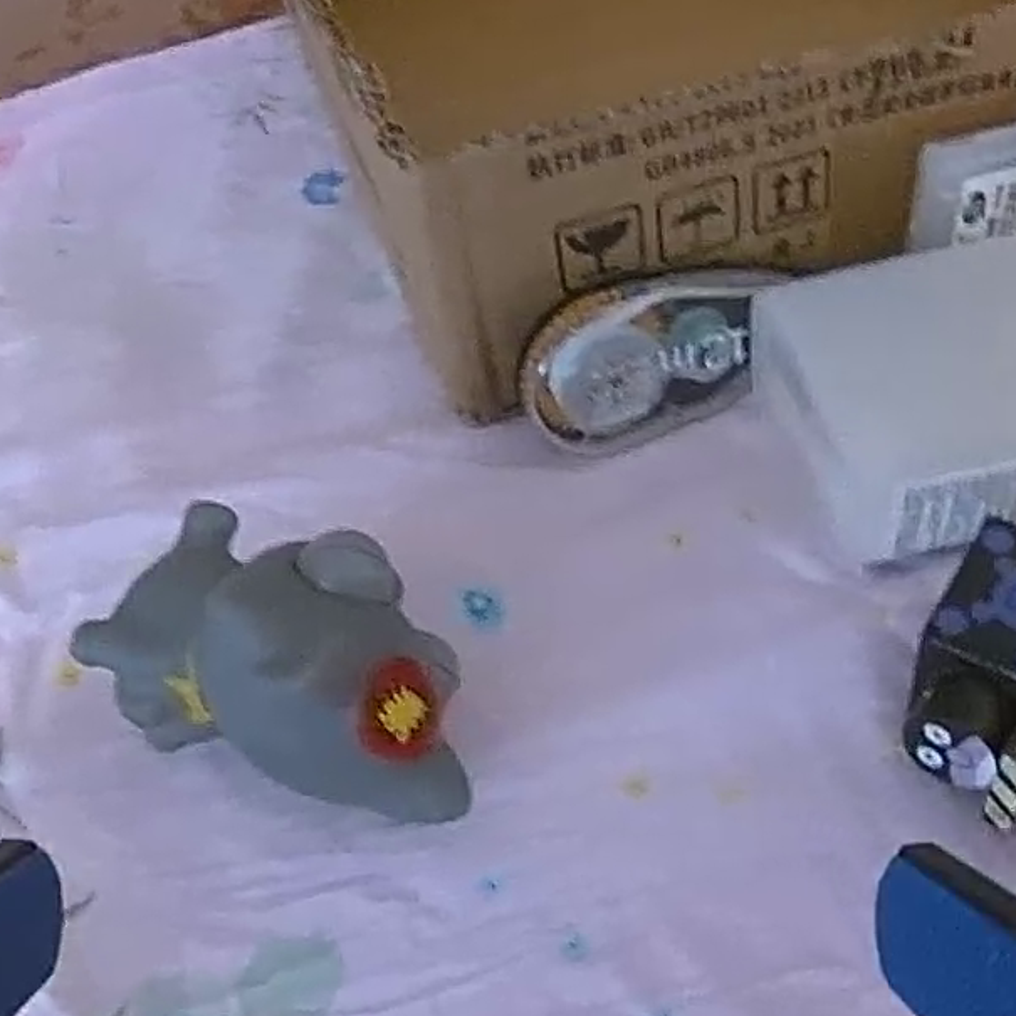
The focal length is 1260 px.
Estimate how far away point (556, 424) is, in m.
0.28
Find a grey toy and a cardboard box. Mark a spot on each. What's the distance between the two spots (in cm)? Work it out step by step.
Grey toy: at (284, 652), depth ≈ 20.0 cm
Cardboard box: at (630, 31), depth ≈ 39.7 cm
Gap across the image ≈ 21.1 cm
Depth gap = 39.7 − 20.0 = 19.7 cm
Distance = √(gap across the image² + depth gap²) = √(21.1² + 19.7²) = 28.9 cm
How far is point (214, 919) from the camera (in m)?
0.23
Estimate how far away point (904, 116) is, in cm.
26.5
